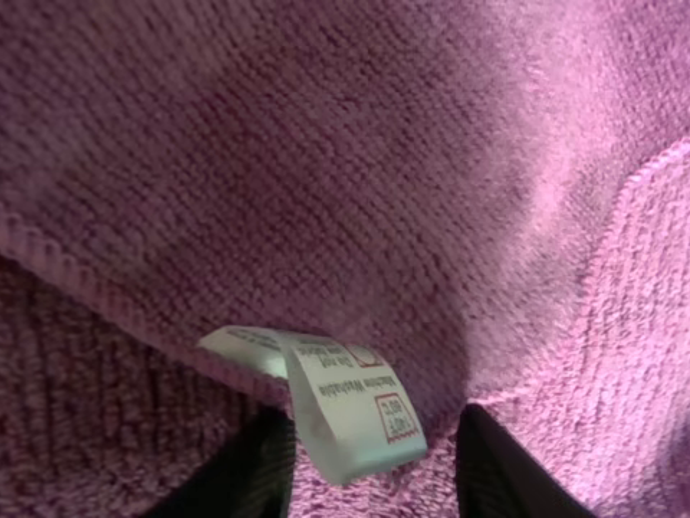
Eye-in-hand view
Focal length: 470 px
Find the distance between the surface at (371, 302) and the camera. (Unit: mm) 95mm or so.
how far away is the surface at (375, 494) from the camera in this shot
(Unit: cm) I'd estimate 10.6cm.
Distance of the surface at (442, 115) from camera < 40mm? Nope
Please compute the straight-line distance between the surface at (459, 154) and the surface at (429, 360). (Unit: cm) That's roughly 4.4cm.
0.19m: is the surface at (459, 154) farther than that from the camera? Nope
